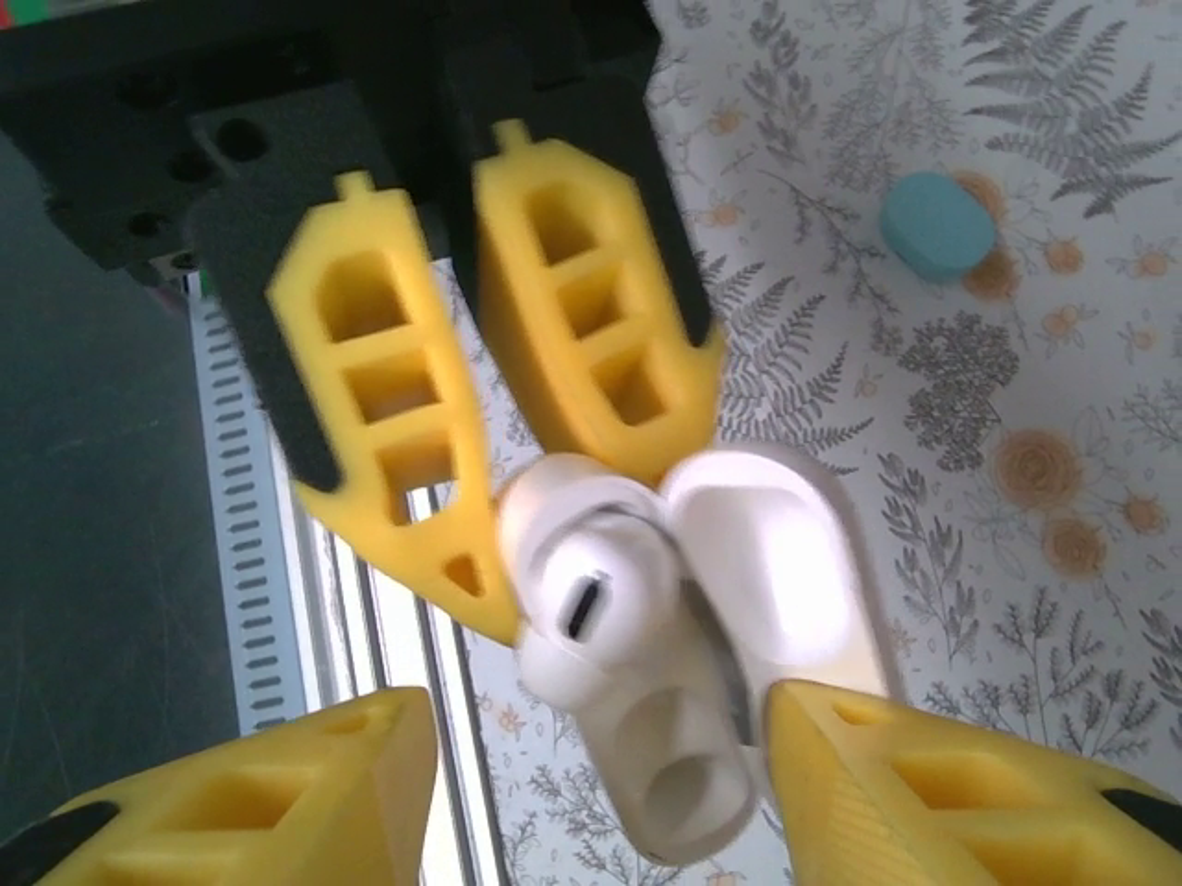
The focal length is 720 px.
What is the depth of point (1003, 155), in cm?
39.4
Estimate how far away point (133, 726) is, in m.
0.400
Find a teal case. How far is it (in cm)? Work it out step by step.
Location: (933, 222)
Edges: (893, 185), (975, 267)
Span in pixels = sqrt((975 - 893)**2 + (267 - 185)**2) = 116 px
Actual span ~ 6.0 cm
Distance from the camera = focal length * actual span / span in pixels = 720 * 6.0 / 116 = 37.2 cm
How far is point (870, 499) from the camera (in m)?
0.372
